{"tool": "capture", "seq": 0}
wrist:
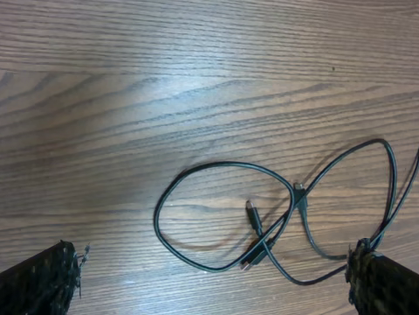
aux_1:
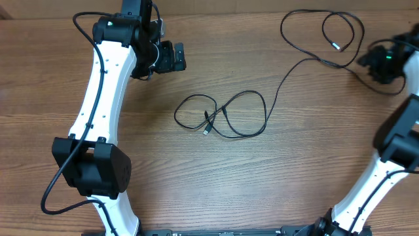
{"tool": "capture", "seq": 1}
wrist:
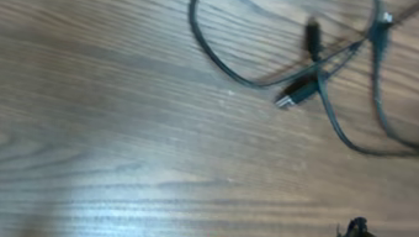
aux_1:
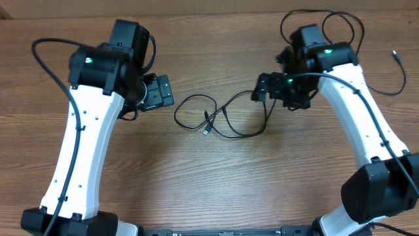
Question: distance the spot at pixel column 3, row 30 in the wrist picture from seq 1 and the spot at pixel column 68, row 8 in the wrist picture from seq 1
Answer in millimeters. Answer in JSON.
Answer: {"answer_mm": 55}

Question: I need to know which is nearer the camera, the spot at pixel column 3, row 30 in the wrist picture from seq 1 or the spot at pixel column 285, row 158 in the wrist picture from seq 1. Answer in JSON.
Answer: {"answer": "spot at pixel column 3, row 30 in the wrist picture from seq 1"}

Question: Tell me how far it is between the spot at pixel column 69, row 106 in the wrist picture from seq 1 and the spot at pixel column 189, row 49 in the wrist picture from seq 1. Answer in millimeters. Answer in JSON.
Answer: {"answer_mm": 111}

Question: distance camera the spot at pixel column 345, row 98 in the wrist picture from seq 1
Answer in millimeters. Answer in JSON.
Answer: {"answer_mm": 369}

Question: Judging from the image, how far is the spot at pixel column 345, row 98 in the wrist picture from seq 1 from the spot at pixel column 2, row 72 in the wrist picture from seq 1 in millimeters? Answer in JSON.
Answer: {"answer_mm": 293}

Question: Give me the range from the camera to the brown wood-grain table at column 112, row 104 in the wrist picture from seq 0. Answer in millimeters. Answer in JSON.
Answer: {"answer_mm": 254}

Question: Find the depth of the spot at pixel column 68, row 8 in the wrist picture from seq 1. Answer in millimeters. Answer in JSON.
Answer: {"answer_mm": 301}

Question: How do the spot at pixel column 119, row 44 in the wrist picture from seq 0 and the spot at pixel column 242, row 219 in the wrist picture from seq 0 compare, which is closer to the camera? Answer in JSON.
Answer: {"answer": "spot at pixel column 119, row 44 in the wrist picture from seq 0"}

